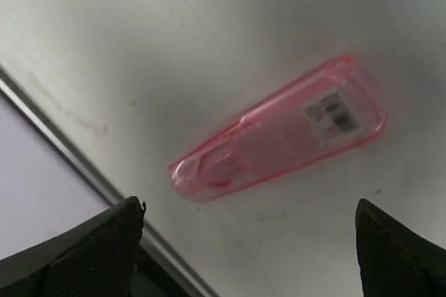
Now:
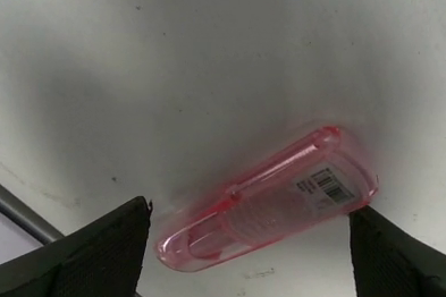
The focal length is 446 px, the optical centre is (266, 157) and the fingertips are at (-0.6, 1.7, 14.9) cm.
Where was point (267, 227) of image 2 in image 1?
[275, 156]
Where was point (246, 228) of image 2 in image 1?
[255, 156]
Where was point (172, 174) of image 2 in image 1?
[192, 100]
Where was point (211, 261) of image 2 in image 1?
[221, 190]
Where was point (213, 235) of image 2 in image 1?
[223, 161]
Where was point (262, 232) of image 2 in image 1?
[271, 162]
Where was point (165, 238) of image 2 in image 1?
[177, 163]
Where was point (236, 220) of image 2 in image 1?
[245, 147]
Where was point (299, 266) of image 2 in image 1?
[313, 210]
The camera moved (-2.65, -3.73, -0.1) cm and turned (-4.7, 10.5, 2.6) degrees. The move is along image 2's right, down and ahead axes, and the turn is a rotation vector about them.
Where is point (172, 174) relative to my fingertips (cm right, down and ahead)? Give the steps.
Match in image 1: (192, 100)
Lens distortion: small
Without the rotation = (192, 100) rotated by (4.7, -10.5, -2.6) degrees = (99, 64)
Shift in y = 64 - 174 = -110 px
Pixels from centre = 64 - 157 = -93 px
Depth = (focal length · move down - pixels from centre · move ahead) / shift = (446 · (-3.73) - (-93) · (-0.1)) / (-110) = (-1663.58 - 9.3) / (-110) = -1672.88 / (-110) = 15.2 cm
Right of the camera = (x - centre x) · depth / focal length = (172 - 266) · 15.2 / 446 = -3.2 cm
Down from the camera = (y - centre y) · depth / focal length = (174 - 157) · 15.2 / 446 = 0.6 cm
From the fingertips = (right, down, depth) - fingertips = (-3.2, 0.6, 15.2) - (-0.6, 1.7, 14.9) = (-2.6, -1.1, 0.3) cm
Would closing now pinch that exact spot? maybe
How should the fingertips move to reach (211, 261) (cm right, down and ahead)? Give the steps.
Match in image 1: (221, 190)
Lens distortion: small
Without the rotation = (221, 190) rotated by (4.7, -10.5, -2.6) degrees = (137, 158)
Shift in y = 158 - 261 = -103 px
Pixels from centre = 158 - 157 = 1 px
Depth = (focal length · move down - pixels from centre · move ahead) / shift = (446 · (-3.73) - 1 · (-0.1)) / (-103) = (-1663.58 - (-0.1)) / (-103) = -1663.48 / (-103) = 16.2 cm
Right of the camera = (x - centre x) · depth / focal length = (211 - 266) · 16.2 / 446 = -2.0 cm
Down from the camera = (y - centre y) · depth / focal length = (261 - 157) · 16.2 / 446 = 3.8 cm
From the fingertips = (right, down, depth) - fingertips = (-2.0, 3.8, 16.2) - (-0.6, 1.7, 14.9) = (-1.4, 2.1, 1.3) cm
Would closing now pinch that exact spot? no
